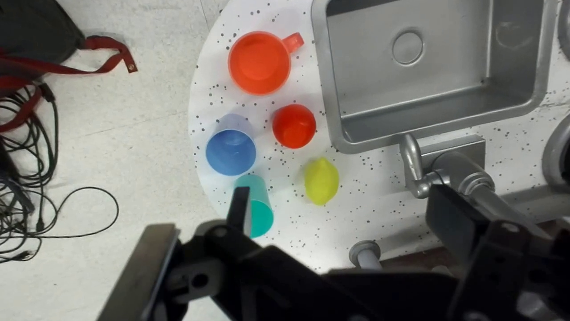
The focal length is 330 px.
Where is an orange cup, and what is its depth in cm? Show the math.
Pixel: (260, 52)
Endpoints: (228, 62), (290, 64)
Size in the image = sqrt((290 - 228)^2 + (64 - 62)^2) = 62 px
Actual size ≈ 5.7 cm
Distance from the camera = focal length * actual size / size in the image = 330 * 5.7 / 62 = 30.3 cm
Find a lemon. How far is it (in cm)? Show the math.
Pixel: (321, 173)
Endpoints: (321, 157), (321, 205)
Size in the image = 205 - 157 = 48 px
Actual size ≈ 5.5 cm
Distance from the camera = focal length * actual size / size in the image = 330 * 5.5 / 48 = 37.8 cm
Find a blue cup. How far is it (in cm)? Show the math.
Pixel: (230, 147)
Endpoints: (212, 135), (255, 157)
Size in the image = sqrt((255 - 212)^2 + (157 - 135)^2) = 48 px
Actual size ≈ 4.4 cm
Distance from the camera = focal length * actual size / size in the image = 330 * 4.4 / 48 = 30.3 cm
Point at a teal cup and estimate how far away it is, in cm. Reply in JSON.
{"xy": [258, 183], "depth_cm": 36.6}
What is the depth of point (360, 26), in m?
0.392
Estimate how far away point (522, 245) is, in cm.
10.7
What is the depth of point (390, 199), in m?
0.412
